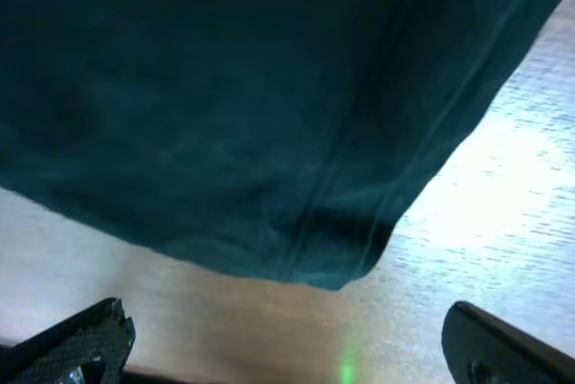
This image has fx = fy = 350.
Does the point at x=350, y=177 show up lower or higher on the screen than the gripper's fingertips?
In the photo, the point at x=350, y=177 appears higher than the gripper's fingertips.

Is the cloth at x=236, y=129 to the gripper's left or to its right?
Left!

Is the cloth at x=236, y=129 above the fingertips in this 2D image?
Yes.

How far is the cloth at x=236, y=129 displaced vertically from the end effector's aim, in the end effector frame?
42 millimetres up relative to the gripper axis.

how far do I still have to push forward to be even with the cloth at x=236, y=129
About 42 millimetres, forward only.

